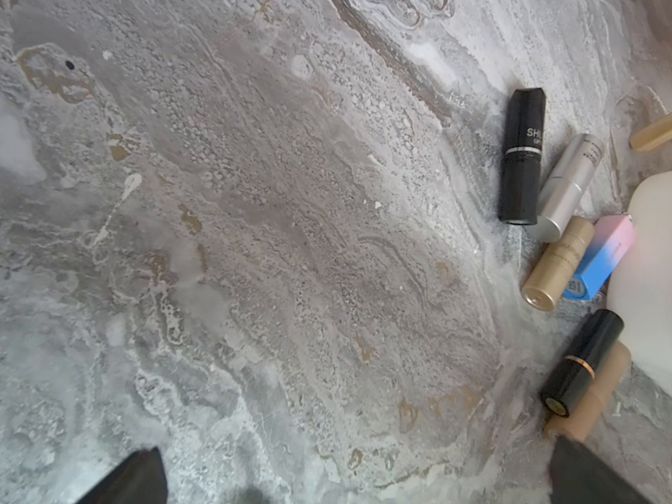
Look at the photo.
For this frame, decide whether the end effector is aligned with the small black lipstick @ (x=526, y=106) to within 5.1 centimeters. Nope
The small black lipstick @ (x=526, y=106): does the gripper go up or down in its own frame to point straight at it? Up
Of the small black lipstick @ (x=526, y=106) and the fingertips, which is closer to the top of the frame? The small black lipstick @ (x=526, y=106)
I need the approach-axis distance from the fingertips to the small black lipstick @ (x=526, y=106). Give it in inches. 7.2 inches
